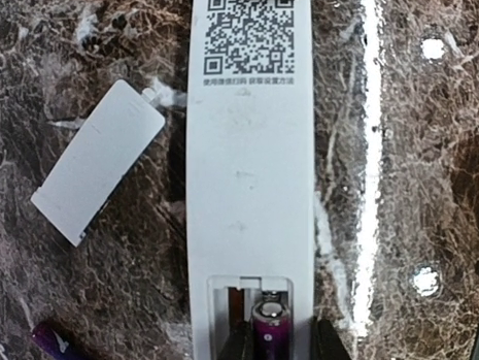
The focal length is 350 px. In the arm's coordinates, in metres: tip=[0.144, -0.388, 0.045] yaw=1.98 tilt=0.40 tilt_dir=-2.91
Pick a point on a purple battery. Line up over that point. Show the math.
Purple battery: at (271, 316)
Going straight down, the gripper lands at: (277, 291)
Error right in the picture ≈ -0.004 m
Error up in the picture ≈ 0.009 m, after correcting for the viewing angle (in raw pixels, the point is below the landing spot)
Picture right, in the arm's axes = (cos(yaw), sin(yaw)) = (cos(1.98), sin(1.98)) = (-0.398, 0.917)
Picture up, in the arm's axes = (-sin(yaw), cos(yaw)) = (-0.917, -0.398)
Move = error right · picture right + error up · picture up = -0.004 · (-0.398, 0.917) + 0.009 · (-0.917, -0.398) = (-0.007, -0.007) m
New position = tip + move = (0.144, -0.388) + (-0.007, -0.007) = (0.137, -0.395) m
Length of the move = √((-0.007)² + (-0.007)²) = 0.010 m
Lined up to begin with (within 0.02 m)? 0.010 < 0.02, so yes
